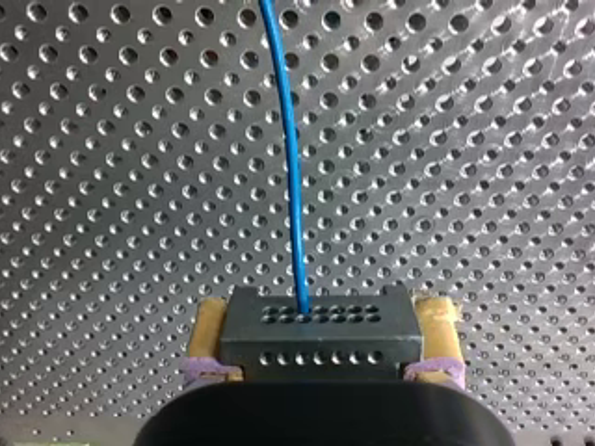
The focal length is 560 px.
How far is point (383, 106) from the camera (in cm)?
29.3
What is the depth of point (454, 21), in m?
0.267
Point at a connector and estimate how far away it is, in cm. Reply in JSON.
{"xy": [317, 329], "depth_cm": 11.3}
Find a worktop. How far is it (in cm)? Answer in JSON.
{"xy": [62, 186], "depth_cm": 32.9}
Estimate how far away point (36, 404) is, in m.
0.467
